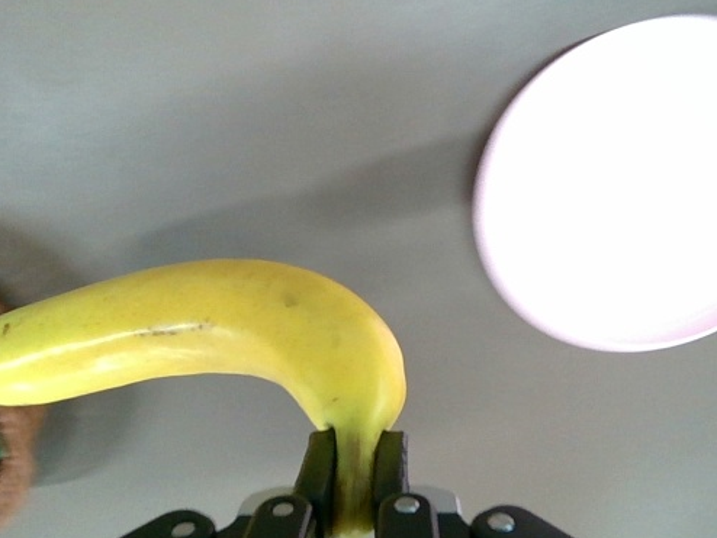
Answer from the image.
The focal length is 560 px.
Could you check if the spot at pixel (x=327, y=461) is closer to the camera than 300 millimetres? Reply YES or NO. YES.
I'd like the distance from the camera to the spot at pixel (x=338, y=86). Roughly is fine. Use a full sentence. The distance between the camera and the spot at pixel (x=338, y=86) comes out to 332 millimetres.
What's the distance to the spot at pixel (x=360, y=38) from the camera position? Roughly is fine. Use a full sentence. From the viewpoint of this photo, the spot at pixel (x=360, y=38) is 319 millimetres away.
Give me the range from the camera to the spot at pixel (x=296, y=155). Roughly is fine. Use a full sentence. The camera is separated from the spot at pixel (x=296, y=155) by 352 millimetres.
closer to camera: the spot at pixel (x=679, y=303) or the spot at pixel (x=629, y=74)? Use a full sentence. Measured from the camera, the closer of the spot at pixel (x=679, y=303) and the spot at pixel (x=629, y=74) is the spot at pixel (x=629, y=74).
